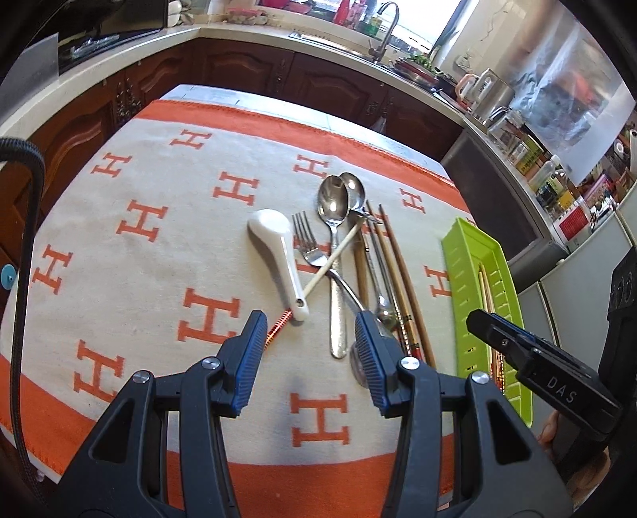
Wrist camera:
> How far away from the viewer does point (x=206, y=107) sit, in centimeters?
It's about 34.5 cm away.
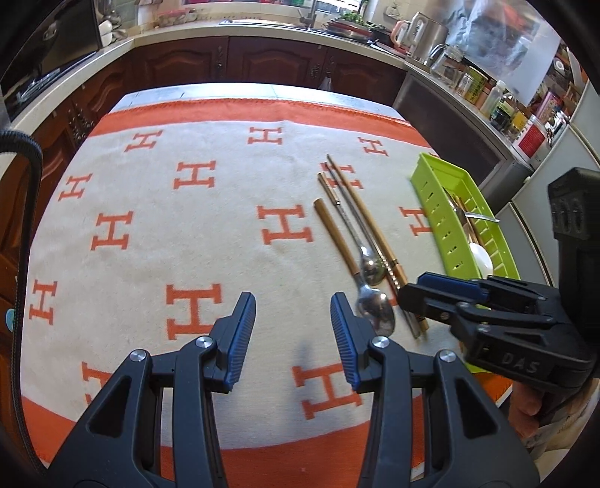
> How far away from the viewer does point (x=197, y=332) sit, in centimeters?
It's about 14.9 cm away.
